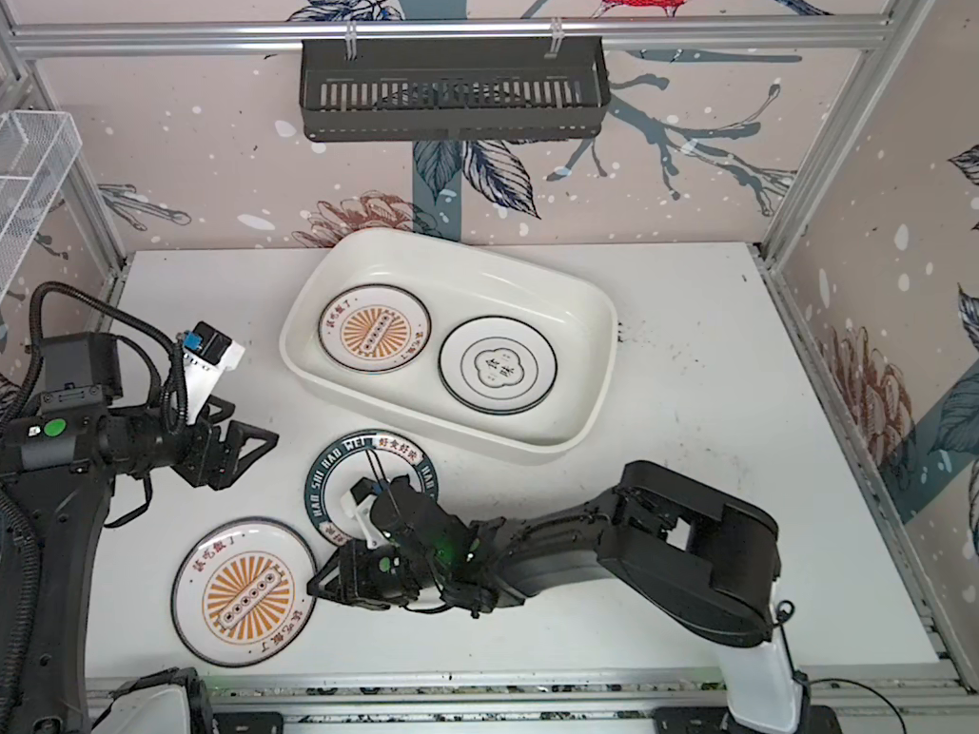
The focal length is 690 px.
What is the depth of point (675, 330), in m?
1.124
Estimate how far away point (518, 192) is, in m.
1.193
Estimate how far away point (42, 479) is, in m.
0.495
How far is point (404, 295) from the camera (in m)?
1.141
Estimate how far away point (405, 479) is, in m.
0.751
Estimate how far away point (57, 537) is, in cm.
46.7
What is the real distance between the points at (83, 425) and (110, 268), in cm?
81.4
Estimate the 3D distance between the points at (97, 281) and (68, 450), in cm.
83.0
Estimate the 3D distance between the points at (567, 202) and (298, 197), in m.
0.468
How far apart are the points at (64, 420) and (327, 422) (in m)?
0.507
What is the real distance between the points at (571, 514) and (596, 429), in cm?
31.1
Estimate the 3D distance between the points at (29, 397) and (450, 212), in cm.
79.2
